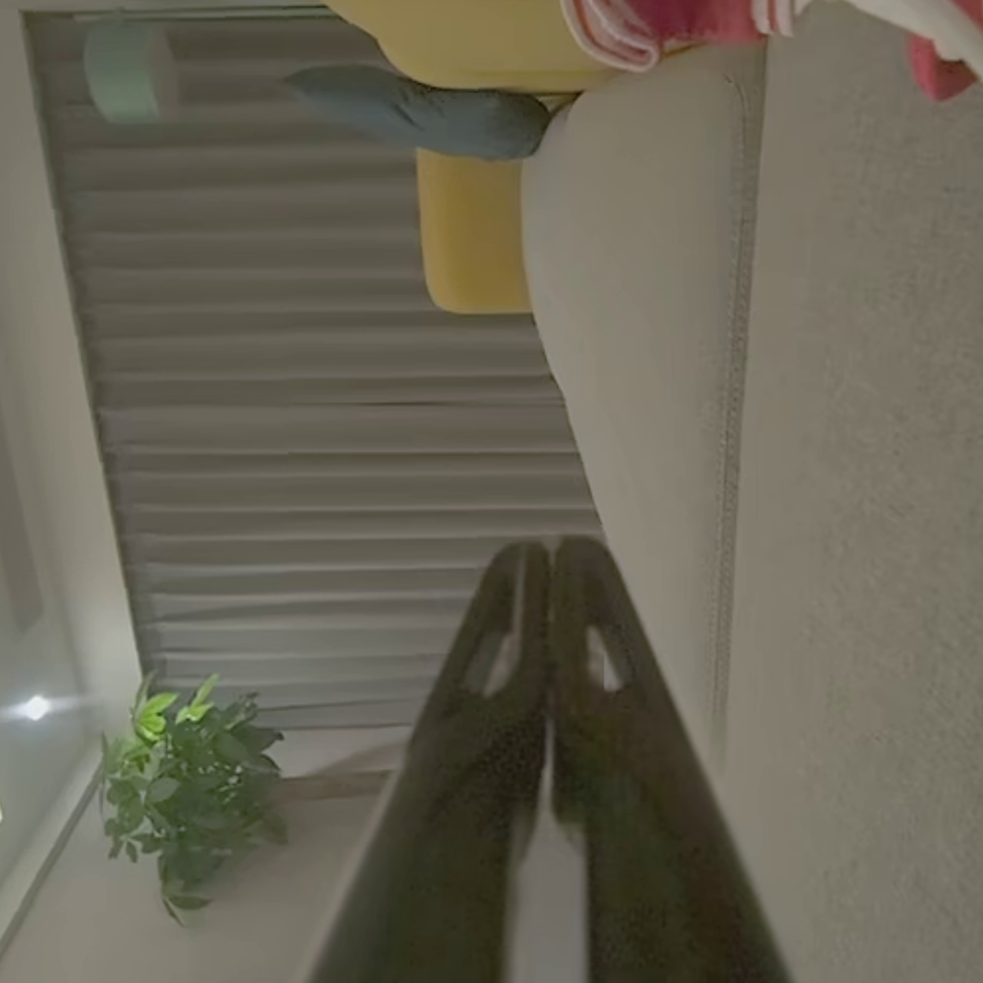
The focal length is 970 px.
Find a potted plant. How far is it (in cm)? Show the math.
Location: (186, 766)
Endpoints: (110, 848), (263, 726)
Apparent span = √((263 - 110)² + (848 - 726)²) = 196 px
Real span ≈ 70.4 cm
Depth = focal length · real span / apparent span = 970 · 70.4 / 196 = 348.4 cm
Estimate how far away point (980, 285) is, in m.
0.211
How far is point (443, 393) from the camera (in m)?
3.982
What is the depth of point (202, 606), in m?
4.204
